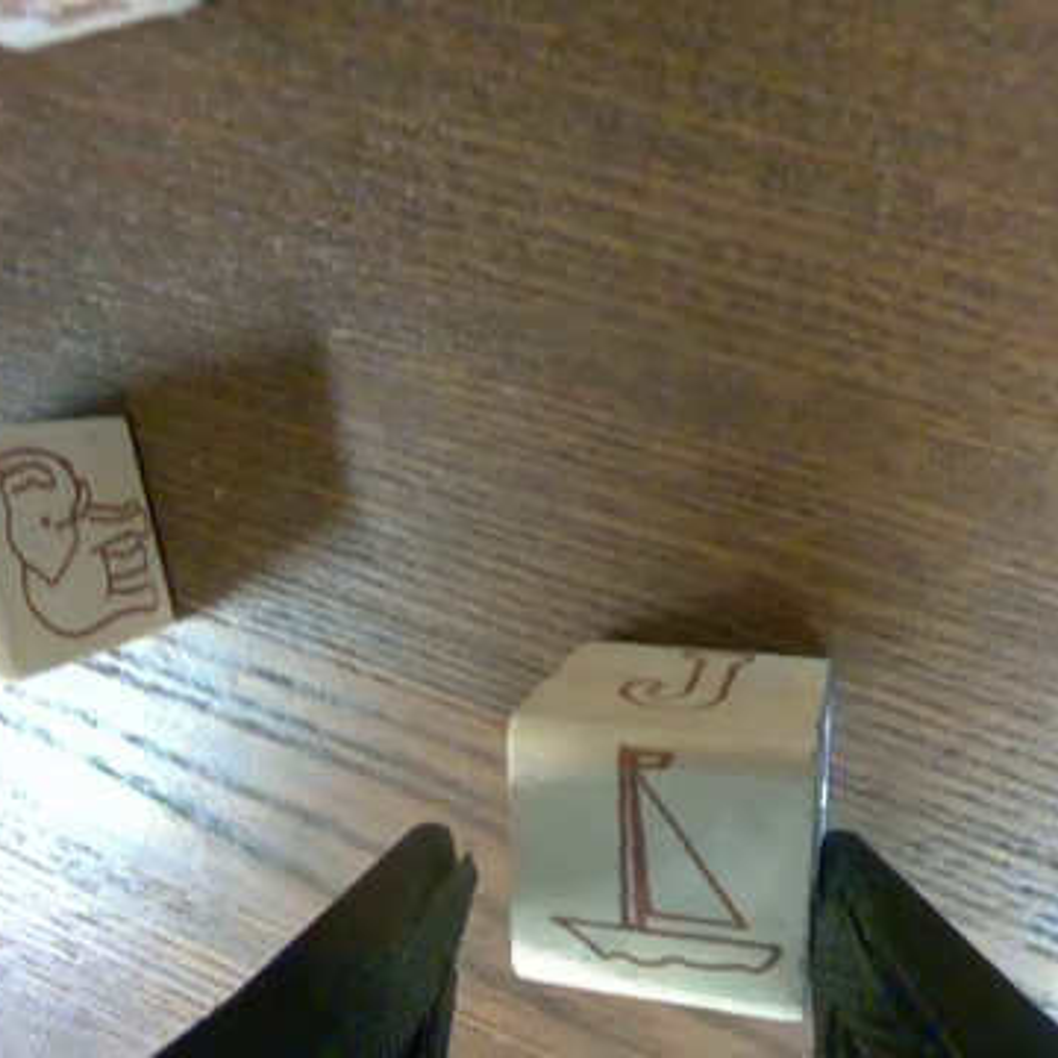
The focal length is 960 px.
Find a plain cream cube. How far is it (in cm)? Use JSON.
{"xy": [668, 739], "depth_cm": 9.1}
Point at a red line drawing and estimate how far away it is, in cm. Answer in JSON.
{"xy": [80, 592], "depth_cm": 12.1}
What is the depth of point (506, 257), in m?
0.119
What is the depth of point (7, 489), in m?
0.113
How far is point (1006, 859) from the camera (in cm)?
11.4
